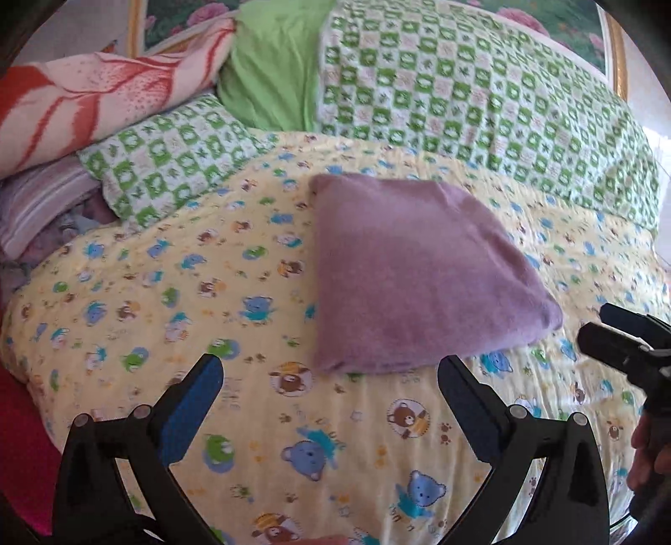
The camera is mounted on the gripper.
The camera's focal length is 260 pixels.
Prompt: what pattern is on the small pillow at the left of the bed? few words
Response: green and white checks

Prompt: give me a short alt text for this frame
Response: Robot grippers over folded cloth on bed

Prompt: I'm checking: the checked pillow located at (167, 156) further than 78 cm from the camera? Yes or no?
Response: no

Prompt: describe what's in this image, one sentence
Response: Two black gripper arms reach toward a folded purple cloth item lying on a bed with a yellow cartoon-print sheet, with pillows and bedding piled at the back and left.

Prompt: Looking at this photo, what's the depth of the surface at (311, 289)?
Response: approx. 26.1 cm

